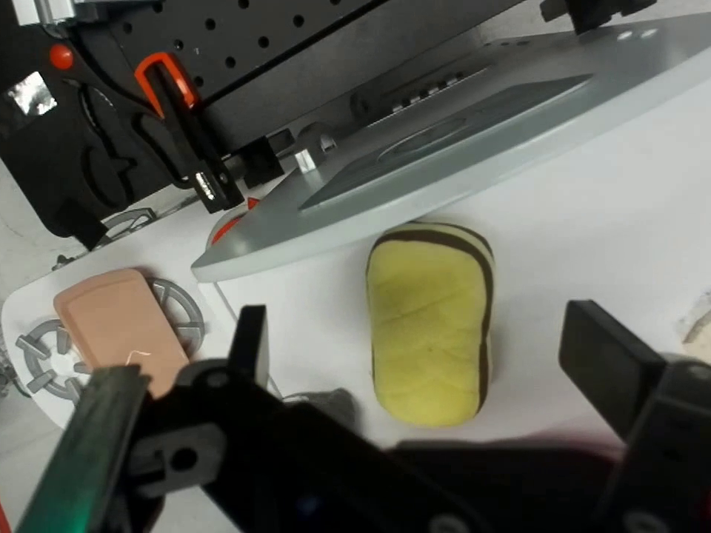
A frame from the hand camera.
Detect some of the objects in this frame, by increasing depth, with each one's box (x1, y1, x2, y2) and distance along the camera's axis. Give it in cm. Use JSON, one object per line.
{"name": "yellow sponge", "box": [367, 222, 494, 426], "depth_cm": 20.5}
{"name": "gray metal panel", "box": [301, 76, 590, 210], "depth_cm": 24.8}
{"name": "black pegboard", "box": [111, 0, 383, 100], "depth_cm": 34.6}
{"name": "red ball", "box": [50, 43, 74, 70], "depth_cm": 37.0}
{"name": "white toy stove", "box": [2, 204, 234, 427], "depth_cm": 78.2}

